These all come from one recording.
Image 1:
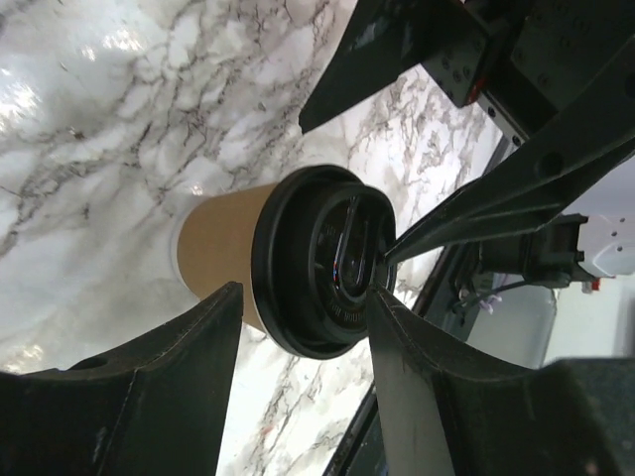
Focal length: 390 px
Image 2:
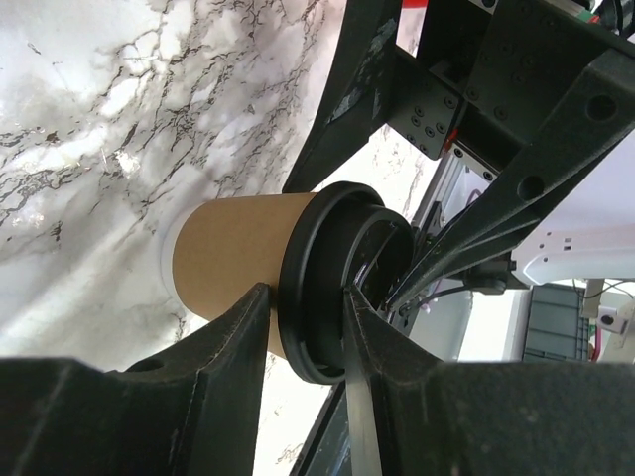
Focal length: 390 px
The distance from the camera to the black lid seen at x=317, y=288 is 14.3 cm.
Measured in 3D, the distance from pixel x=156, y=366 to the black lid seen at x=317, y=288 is 7.7 cm.
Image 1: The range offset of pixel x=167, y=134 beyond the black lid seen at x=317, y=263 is 6.6 cm.
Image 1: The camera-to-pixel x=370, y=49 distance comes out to 19.0 cm.
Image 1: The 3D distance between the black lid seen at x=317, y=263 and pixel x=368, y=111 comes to 24.9 cm.
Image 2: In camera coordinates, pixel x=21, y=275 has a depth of 14.4 cm.
